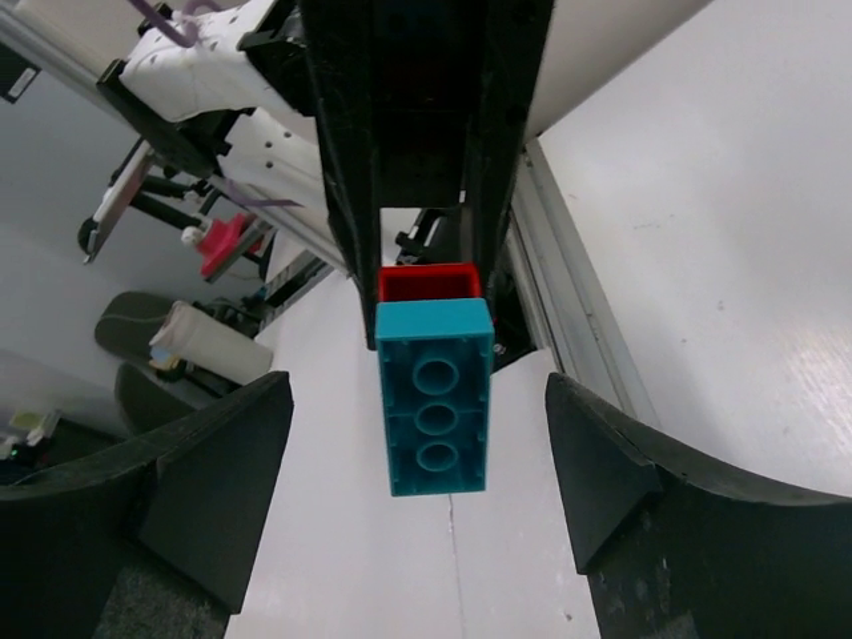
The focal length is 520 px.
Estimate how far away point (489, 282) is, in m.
0.191
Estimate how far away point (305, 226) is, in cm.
80.4
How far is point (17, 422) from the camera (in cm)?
248.9
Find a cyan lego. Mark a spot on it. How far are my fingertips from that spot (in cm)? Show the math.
Where the fingertips would meet: pixel (417, 383), depth ≈ 14.9 cm
Cyan lego: pixel (433, 342), depth ≈ 13.9 cm
Forward = object depth - fingertip depth = 13.9 - 14.9 = -1.0 cm
Right of the fingertips ≈ 0.5 cm
Down from the fingertips ≈ -1.2 cm
Distance = √(forward² + right² + down²) = √((-1.0)² + 0.5² + (-1.2)²) = 1.6 cm
